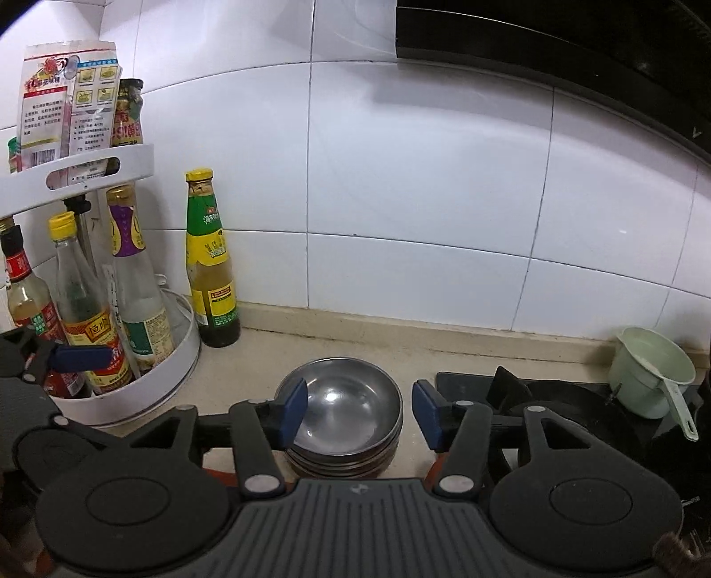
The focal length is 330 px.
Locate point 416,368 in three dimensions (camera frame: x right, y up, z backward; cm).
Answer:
(8.3, -8.6, -47.2)

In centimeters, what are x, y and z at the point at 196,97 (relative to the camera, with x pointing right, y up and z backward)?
(-24.2, 31.6, -37.7)

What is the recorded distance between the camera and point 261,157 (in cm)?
41.7

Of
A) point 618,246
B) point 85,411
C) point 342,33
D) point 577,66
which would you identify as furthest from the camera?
point 618,246

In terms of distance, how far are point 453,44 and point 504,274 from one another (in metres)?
0.320

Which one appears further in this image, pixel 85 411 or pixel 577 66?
pixel 85 411

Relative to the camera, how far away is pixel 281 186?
1.426 ft

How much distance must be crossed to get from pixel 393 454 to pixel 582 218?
40.8 cm

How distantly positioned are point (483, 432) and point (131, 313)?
37.7 centimetres

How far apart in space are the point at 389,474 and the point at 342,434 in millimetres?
80

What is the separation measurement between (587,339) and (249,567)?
1.977ft

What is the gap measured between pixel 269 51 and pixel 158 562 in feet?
1.652

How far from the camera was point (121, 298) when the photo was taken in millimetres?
307

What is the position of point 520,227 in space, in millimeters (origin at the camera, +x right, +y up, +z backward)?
(224, 113, -414)

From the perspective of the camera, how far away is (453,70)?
328 millimetres

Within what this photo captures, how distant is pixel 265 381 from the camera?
0.432 meters

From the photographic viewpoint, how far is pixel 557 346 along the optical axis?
47.7 cm

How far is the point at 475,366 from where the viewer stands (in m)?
0.479

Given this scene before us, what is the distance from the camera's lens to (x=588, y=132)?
0.328 meters

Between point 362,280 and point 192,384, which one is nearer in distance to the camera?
point 192,384

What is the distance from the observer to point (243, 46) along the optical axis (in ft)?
1.102

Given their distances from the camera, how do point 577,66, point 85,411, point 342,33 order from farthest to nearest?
point 342,33 → point 85,411 → point 577,66

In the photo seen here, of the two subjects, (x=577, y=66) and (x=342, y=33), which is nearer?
(x=577, y=66)
